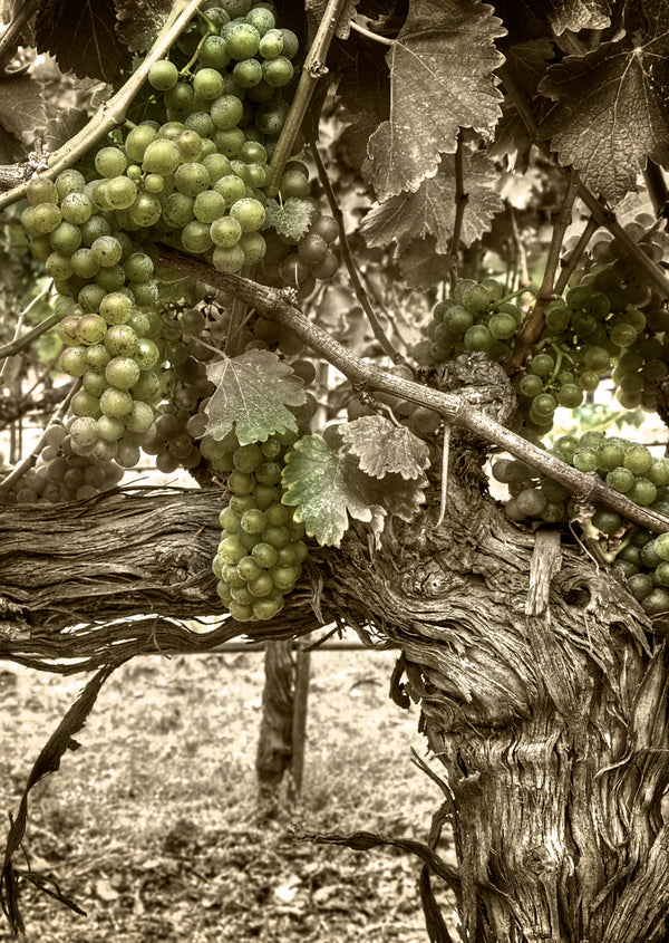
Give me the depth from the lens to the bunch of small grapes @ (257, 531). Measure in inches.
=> Looks like 27.2 inches.
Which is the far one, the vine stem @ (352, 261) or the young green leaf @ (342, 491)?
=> That would be the vine stem.
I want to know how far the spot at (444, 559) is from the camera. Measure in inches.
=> It's roughly 29.6 inches from the lens.
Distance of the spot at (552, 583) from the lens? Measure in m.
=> Approximately 0.740 metres.
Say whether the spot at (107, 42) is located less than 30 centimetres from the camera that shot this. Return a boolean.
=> false
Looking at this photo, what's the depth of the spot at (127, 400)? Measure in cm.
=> That's 61.8 centimetres.
